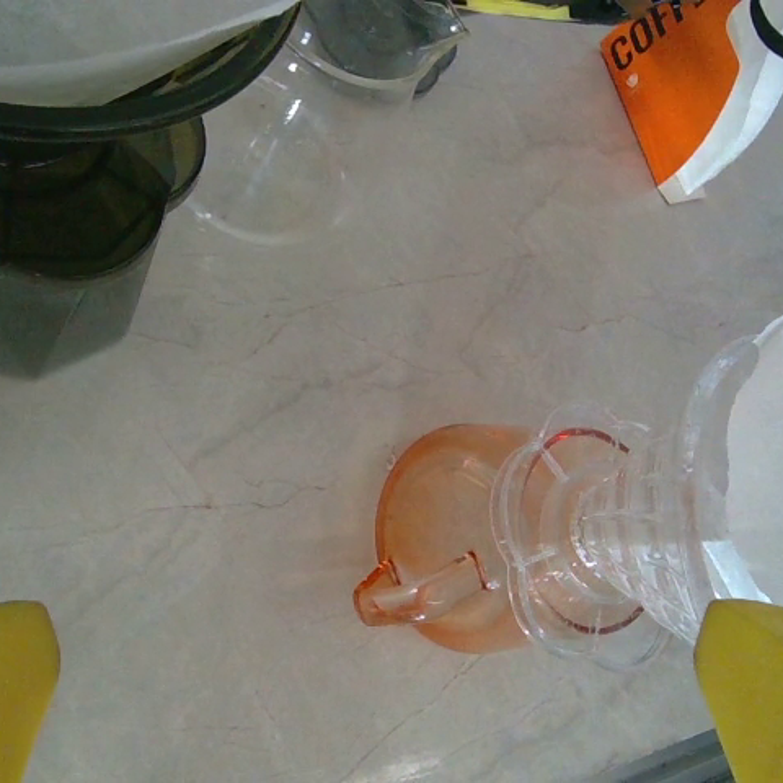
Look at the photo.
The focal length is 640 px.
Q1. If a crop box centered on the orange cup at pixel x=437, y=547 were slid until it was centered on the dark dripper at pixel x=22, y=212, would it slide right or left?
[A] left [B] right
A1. A

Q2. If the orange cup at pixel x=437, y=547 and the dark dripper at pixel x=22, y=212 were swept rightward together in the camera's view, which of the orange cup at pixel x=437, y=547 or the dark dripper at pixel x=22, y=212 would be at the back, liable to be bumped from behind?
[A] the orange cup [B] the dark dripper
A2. B

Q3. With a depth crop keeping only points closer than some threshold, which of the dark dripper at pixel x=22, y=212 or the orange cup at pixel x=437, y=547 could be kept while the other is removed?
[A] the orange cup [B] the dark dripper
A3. B

